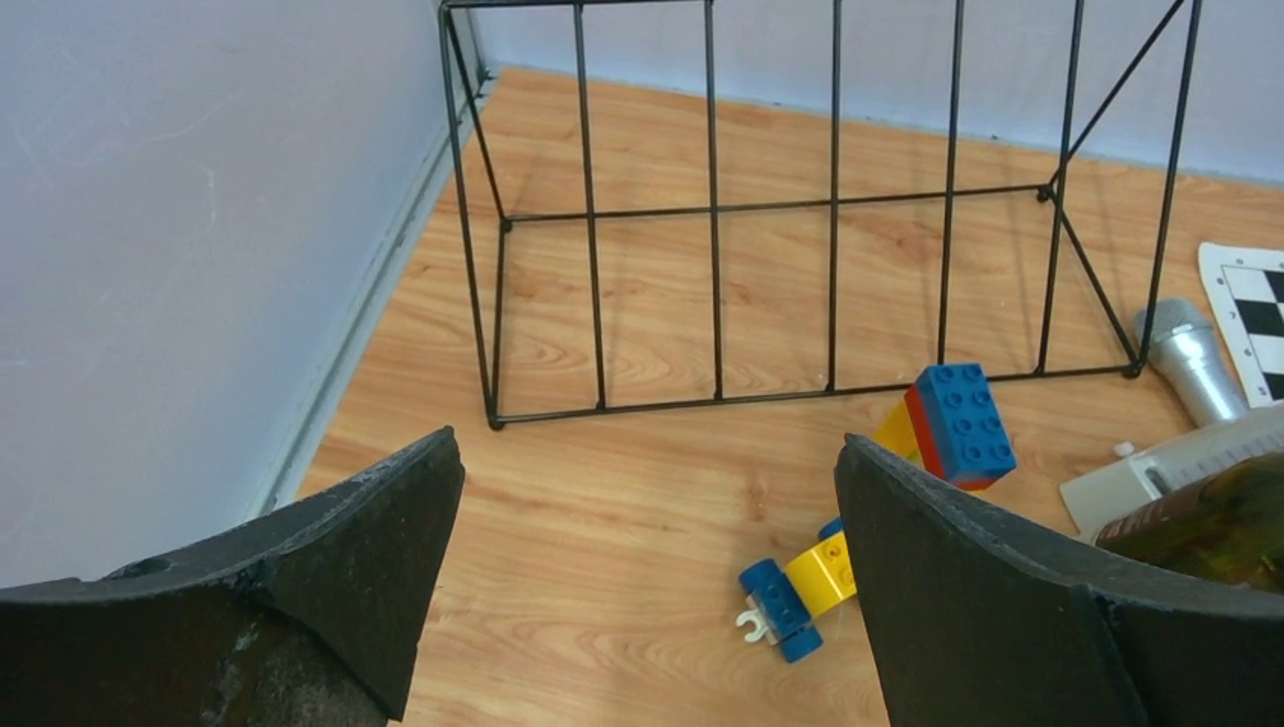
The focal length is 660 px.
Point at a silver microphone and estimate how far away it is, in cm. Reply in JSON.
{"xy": [1183, 347], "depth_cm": 49.7}
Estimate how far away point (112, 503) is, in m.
0.378
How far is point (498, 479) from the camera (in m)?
0.472
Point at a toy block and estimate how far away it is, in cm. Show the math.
Position in the image: (818, 571)
Edge pixels: (810, 548), (843, 600)
Apparent span = sqrt((843 - 810)**2 + (600 - 548)**2) = 62 px
Physical span ~ 3.2 cm
Distance from the camera = focal length * physical span / apparent span = 660 * 3.2 / 62 = 34.1 cm
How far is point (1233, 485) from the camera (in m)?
0.294
